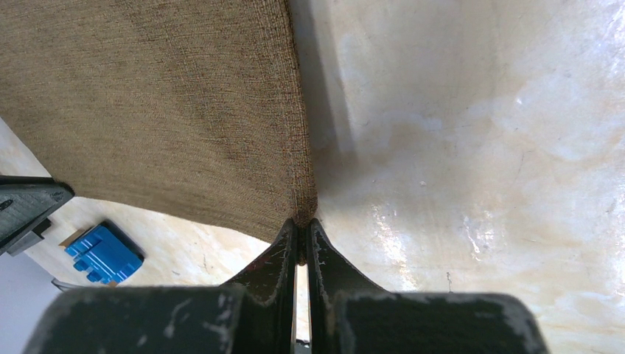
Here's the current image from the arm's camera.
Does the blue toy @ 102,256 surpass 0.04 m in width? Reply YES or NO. YES
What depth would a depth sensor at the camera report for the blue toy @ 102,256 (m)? ~0.294 m
